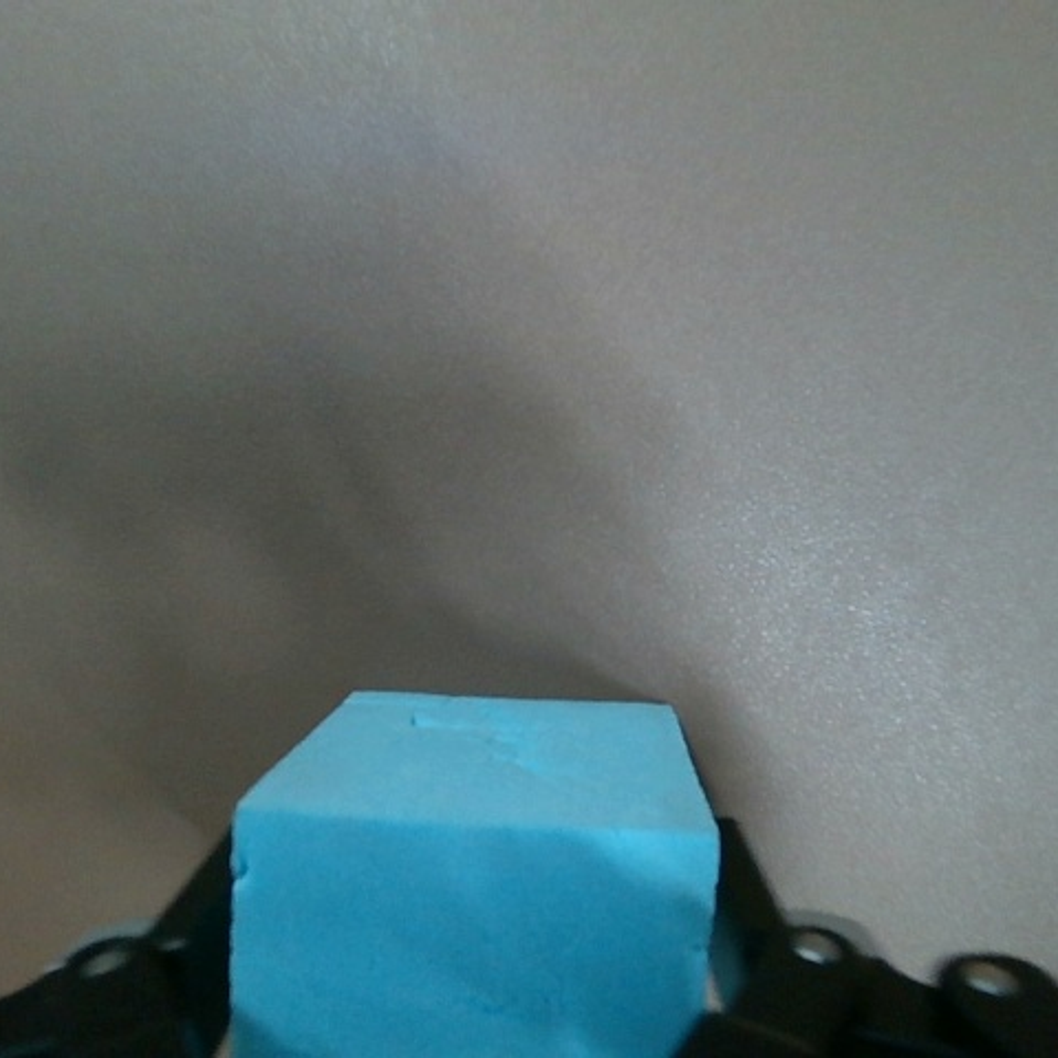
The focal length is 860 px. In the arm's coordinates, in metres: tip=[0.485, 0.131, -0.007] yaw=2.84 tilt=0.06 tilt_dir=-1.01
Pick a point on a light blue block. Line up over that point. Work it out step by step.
Light blue block: at (477, 876)
Where the gripper would land: (486, 843)
Offset right in the image: about 0.006 m
Offset up in the image: about 0.023 m, after correcting for the viewing angle (in raw pixels, the point is below the landing spot)
Image right, in the arm's axes = (cos(yaw), sin(yaw)) = (cos(2.84), sin(2.84)) = (-0.955, 0.297)
Image up, in the arm's axes = (-sin(yaw), cos(yaw)) = (-0.297, -0.955)
Move = offset right * image right + offset up * image up = 0.006 * (-0.955, 0.297) + 0.023 * (-0.297, -0.955) = (-0.013, -0.020) m
Goal = tip + move = (0.485, 0.131) + (-0.013, -0.020) = (0.472, 0.111) m
Length of the move = sqrt((-0.013)^2 + (-0.020)^2) = 0.024 m
Lined up before the move (within 0.02 m)? 0.024 >= 0.02, so no
